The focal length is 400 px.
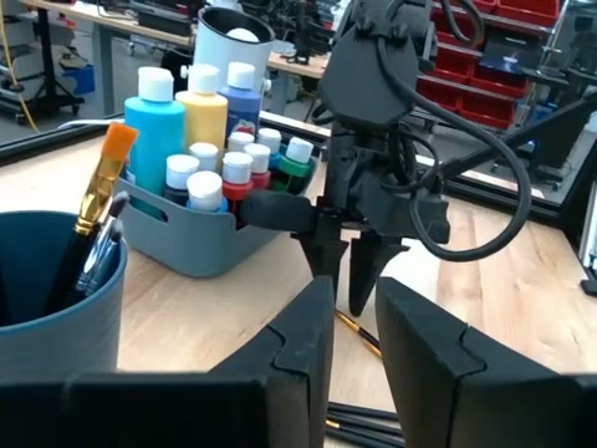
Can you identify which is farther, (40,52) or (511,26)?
(511,26)

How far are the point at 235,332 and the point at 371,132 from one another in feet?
0.636

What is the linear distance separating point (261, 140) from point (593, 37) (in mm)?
4204

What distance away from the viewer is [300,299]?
90mm

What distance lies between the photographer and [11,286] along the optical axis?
0.211 metres

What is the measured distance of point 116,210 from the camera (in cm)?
20.4

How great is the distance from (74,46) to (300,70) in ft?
6.714

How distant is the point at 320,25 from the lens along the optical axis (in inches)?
81.52

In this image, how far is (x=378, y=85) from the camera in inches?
10.01

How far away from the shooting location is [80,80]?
3030mm

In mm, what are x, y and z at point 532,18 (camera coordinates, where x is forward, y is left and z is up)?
(3539, -2136, 1875)

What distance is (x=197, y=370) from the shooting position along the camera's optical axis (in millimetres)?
290

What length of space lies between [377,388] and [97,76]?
297.0 cm

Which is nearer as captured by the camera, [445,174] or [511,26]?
[445,174]

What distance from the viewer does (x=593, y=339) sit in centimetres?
39.8

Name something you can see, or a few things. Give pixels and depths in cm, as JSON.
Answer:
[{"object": "cup", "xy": [13, 310], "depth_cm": 21.3}]

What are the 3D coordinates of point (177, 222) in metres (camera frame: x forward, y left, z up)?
(0.336, 0.099, 0.001)

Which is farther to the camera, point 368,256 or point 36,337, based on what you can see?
point 368,256
